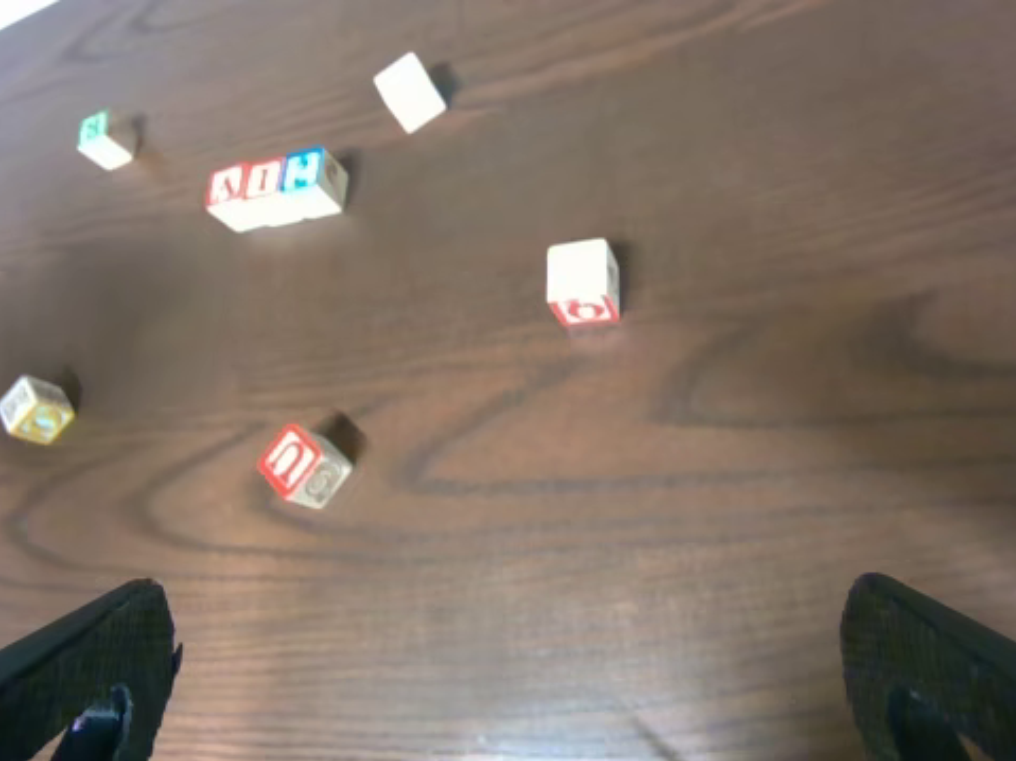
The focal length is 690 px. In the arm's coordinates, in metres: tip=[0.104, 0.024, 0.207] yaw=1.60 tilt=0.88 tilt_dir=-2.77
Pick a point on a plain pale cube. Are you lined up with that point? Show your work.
Plain pale cube: pixel (406, 85)
Spot straight below the gripper: (698, 651)
Error right in the image ≈ -0.140 m
Error up in the image ≈ 0.325 m
Image right, in the arm's axes = (cos(yaw), sin(yaw)) = (cos(1.60), sin(1.60)) = (-0.029, 1.000)
Image up, in the arm's axes = (-sin(yaw), cos(yaw)) = (-1.000, -0.029)
Move = error right * image right + error up * image up = -0.140 * (-0.029, 1.000) + 0.325 * (-1.000, -0.029) = (-0.321, -0.149) m
Goal = tip + move = (0.104, 0.024) + (-0.321, -0.149) = (-0.217, -0.125) m
Distance to move = sqrt((-0.321)^2 + (-0.149)^2) = 0.354 m
Lined up (within 0.02 m)? 0.354 >= 0.02, so no
